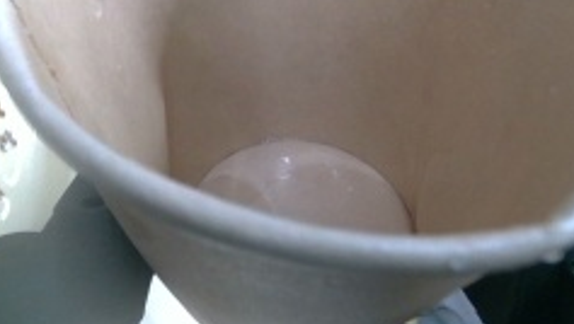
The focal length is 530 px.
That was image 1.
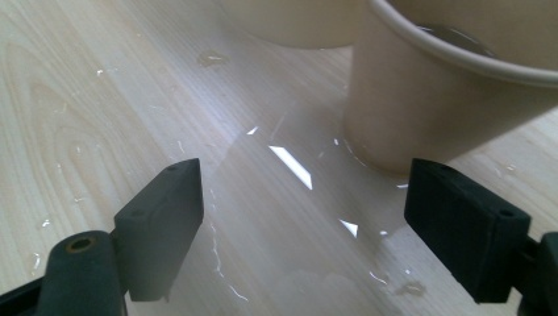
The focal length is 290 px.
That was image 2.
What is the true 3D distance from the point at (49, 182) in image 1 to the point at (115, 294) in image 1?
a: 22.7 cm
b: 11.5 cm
b

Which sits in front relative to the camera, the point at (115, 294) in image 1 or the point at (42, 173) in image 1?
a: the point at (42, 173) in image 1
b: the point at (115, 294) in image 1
b

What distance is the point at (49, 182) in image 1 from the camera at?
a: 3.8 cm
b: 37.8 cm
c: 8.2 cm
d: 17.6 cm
d

